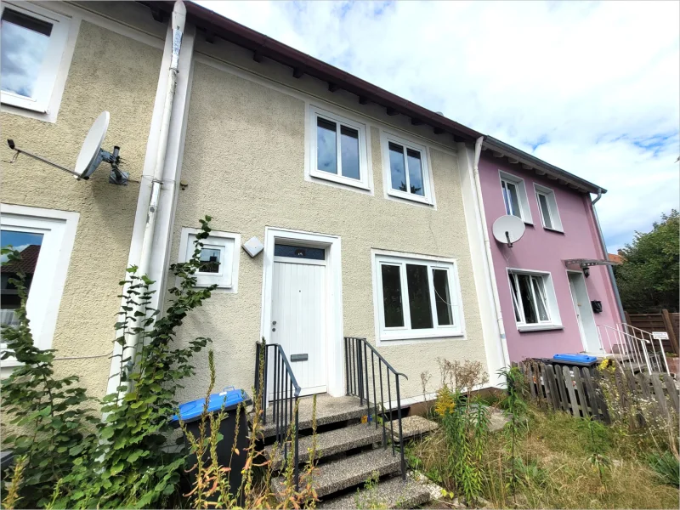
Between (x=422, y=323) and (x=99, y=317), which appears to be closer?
(x=99, y=317)

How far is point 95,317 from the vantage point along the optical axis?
10.7ft

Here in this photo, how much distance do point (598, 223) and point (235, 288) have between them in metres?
12.5

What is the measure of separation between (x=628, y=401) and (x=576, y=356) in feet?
7.72

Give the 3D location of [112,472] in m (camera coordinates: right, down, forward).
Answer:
(-2.03, 1.93, 2.55)

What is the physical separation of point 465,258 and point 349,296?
3.24 metres

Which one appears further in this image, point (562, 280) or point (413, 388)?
point (562, 280)

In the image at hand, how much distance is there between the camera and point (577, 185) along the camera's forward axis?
9.83 m

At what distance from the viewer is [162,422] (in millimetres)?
2828

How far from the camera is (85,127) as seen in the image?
3639 mm

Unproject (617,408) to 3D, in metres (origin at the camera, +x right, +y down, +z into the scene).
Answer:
(4.20, 2.32, 4.34)

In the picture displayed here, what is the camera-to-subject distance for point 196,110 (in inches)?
174

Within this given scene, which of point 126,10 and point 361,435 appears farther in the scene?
point 126,10

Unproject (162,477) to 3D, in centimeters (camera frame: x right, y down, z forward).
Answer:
(-167, 210, 270)

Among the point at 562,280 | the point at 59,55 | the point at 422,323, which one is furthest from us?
the point at 562,280

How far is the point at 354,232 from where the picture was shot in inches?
208

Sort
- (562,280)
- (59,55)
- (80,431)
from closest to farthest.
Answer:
(80,431), (59,55), (562,280)

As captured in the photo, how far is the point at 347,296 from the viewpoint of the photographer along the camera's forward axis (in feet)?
16.1

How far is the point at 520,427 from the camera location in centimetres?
436

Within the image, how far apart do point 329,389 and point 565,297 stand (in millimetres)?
7531

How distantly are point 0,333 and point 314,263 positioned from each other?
3.58 metres

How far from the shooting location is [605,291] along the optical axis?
368 inches

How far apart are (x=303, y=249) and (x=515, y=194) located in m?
7.22
